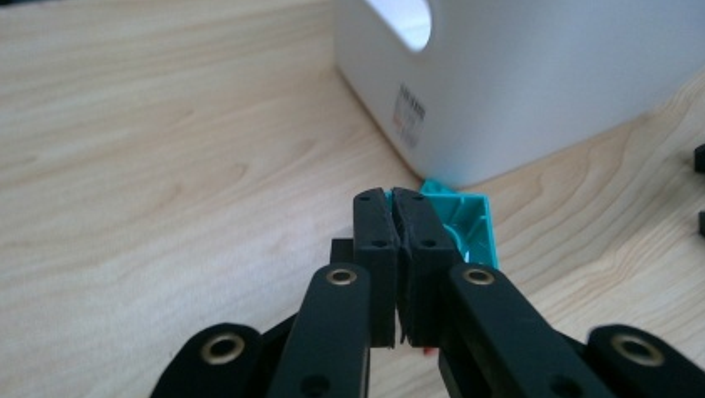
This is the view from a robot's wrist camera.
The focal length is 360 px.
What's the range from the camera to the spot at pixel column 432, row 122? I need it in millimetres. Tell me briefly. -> Looks like 194 mm.
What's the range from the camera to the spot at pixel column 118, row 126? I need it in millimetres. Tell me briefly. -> Looks like 249 mm.
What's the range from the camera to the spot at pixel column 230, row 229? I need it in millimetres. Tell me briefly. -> Looks like 216 mm.
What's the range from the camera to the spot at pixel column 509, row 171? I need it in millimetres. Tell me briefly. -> Looks like 260 mm.
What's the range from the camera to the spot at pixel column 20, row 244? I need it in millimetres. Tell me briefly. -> Looks like 199 mm.
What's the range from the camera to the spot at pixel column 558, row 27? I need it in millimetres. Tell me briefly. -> Looks like 133 mm.
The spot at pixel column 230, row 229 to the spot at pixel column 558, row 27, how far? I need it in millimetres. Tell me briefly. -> They're about 189 mm apart.
